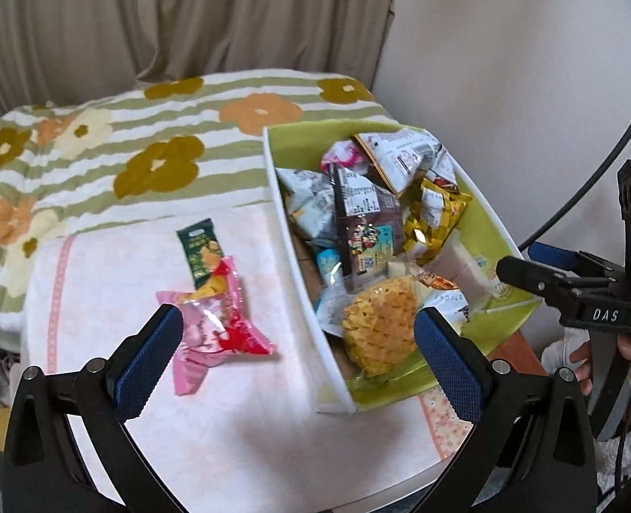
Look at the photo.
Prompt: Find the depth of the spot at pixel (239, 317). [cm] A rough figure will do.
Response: 26 cm

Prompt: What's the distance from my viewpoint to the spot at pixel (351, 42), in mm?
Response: 1042 mm

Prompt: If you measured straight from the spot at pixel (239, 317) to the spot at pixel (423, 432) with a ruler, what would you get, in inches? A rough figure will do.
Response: 10 in

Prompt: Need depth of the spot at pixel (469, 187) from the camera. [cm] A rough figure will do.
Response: 31 cm

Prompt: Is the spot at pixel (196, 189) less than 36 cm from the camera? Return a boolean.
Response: false

